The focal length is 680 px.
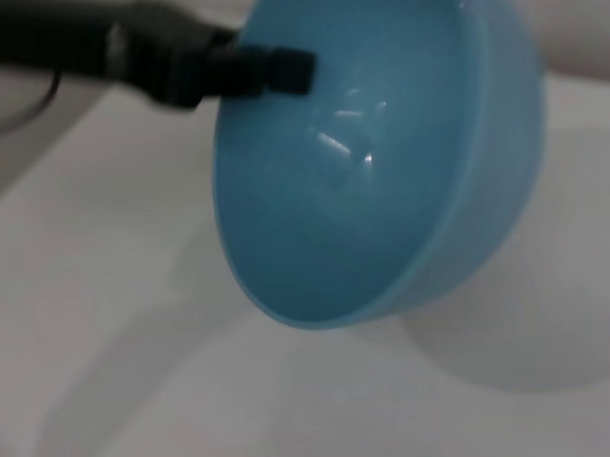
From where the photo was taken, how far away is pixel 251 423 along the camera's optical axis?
1.186 ft

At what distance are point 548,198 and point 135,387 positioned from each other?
26.4cm

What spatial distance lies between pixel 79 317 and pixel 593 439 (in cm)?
34.1

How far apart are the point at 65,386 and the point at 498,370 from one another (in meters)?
0.275

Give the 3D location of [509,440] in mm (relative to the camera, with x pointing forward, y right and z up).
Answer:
(298, 88, -92)

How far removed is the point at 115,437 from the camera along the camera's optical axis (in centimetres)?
39.7

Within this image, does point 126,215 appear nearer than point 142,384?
No

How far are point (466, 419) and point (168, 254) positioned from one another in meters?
0.252

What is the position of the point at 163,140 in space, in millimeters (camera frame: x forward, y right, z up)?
(588, -122, 76)

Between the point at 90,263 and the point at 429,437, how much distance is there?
1.005 ft

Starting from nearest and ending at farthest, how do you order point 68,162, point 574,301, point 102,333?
point 574,301 → point 102,333 → point 68,162

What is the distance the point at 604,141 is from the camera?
1.239 ft

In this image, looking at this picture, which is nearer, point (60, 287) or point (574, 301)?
point (574, 301)

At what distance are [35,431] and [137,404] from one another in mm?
76

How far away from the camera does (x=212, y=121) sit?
57.1 cm

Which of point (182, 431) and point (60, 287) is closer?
point (182, 431)

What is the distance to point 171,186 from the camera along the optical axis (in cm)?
53.8

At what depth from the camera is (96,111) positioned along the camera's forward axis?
67.3cm

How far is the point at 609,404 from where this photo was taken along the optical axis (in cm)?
28.9

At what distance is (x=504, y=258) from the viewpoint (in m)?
0.358

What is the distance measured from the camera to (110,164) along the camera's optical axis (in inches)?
23.56

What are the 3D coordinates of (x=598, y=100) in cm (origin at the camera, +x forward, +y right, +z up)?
(39.9, 17.0, 7.4)

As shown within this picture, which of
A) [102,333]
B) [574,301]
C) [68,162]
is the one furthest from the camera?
[68,162]
